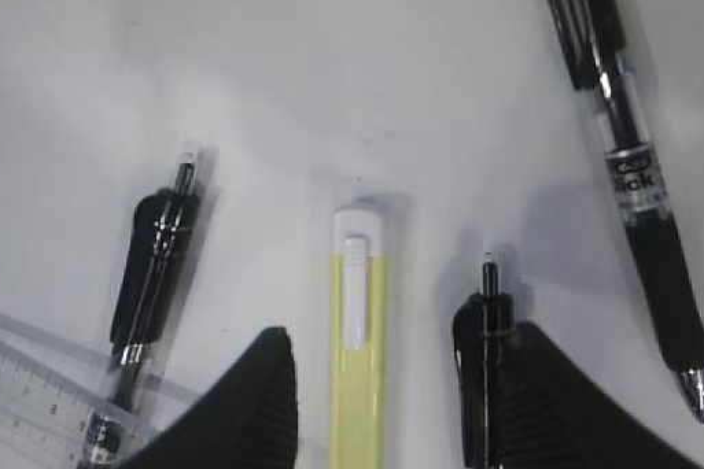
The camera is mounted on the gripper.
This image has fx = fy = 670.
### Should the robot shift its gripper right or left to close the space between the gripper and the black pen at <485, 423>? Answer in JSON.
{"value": "right"}

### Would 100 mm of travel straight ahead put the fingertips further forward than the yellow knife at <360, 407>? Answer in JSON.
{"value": true}

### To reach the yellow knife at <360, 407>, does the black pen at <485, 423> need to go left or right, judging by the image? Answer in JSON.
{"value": "left"}

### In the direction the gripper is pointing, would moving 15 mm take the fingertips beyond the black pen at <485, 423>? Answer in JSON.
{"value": false}

